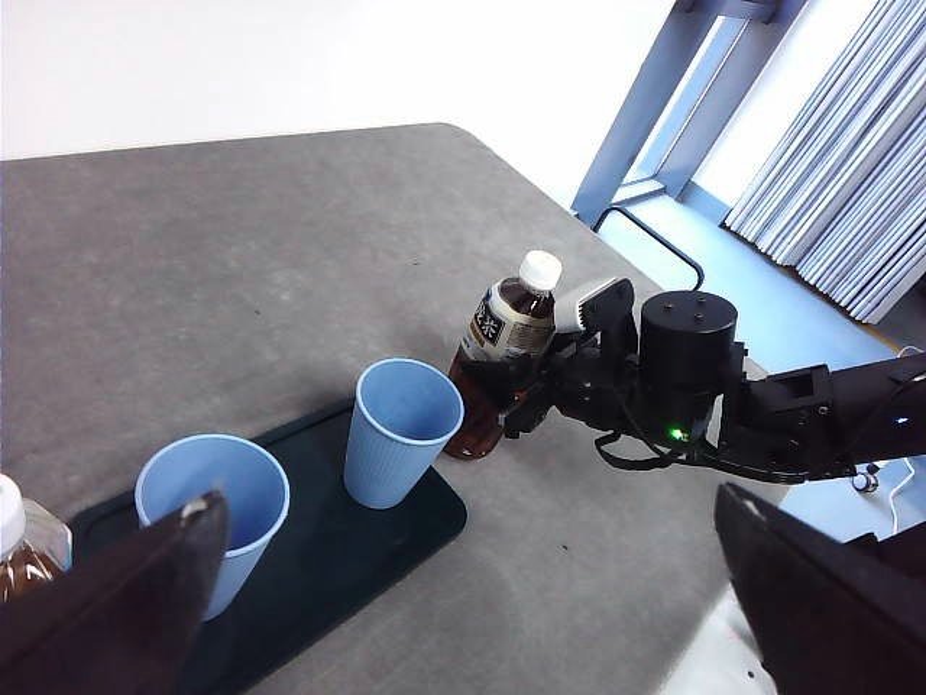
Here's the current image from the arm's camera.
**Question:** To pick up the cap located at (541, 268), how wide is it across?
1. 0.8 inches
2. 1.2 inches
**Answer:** 2. 1.2 inches

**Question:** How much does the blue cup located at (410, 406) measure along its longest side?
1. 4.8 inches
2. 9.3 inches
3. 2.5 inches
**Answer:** 1. 4.8 inches

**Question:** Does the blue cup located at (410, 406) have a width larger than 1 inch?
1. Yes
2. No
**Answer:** 1. Yes

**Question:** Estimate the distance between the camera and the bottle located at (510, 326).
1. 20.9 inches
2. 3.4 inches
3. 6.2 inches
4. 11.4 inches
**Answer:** 1. 20.9 inches

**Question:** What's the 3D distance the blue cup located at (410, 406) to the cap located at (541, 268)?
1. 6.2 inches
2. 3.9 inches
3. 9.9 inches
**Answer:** 1. 6.2 inches

